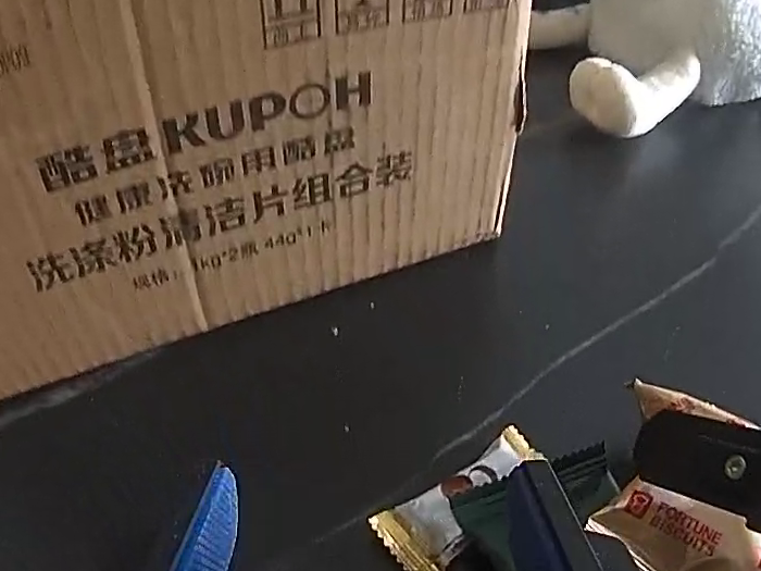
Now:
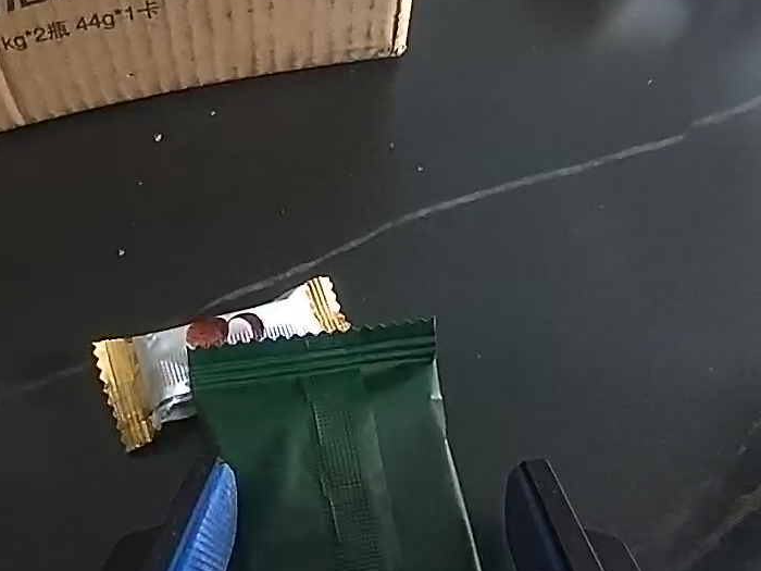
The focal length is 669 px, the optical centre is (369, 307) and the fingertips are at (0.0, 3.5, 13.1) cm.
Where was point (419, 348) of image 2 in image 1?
[596, 464]
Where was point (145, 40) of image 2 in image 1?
[317, 252]
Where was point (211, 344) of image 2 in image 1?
[459, 493]
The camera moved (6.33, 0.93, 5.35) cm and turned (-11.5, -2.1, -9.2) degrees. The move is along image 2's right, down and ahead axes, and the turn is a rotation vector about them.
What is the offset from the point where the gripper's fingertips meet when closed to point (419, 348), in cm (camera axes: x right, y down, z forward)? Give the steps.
In image 1: (596, 464)
Lens distortion: too large to triangulate
Depth ≈ 13.7 cm
Right of the camera = (x - centre x) · depth / focal length = (419 - 369) · 13.7 / 669 = 1.0 cm
Down from the camera = (y - centre y) · depth / focal length = (348 - 307) · 13.7 / 669 = 0.8 cm
From the fingertips = (right, down, depth) - fingertips = (1.0, 0.8, 13.7) - (0.0, 3.5, 13.1) = (1.0, -2.7, 0.6) cm
Between the fingers? no
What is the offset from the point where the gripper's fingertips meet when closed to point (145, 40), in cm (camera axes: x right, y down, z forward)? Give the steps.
In image 1: (317, 252)
Lens distortion: too large to triangulate
Depth ≈ 17.8 cm
Right of the camera ≈ -6.6 cm
Down from the camera ≈ -7.8 cm
From the fingertips = (right, down, depth) - fingertips = (-6.6, -7.8, 17.8) - (0.0, 3.5, 13.1) = (-6.6, -11.3, 4.7) cm
Between the fingers? no
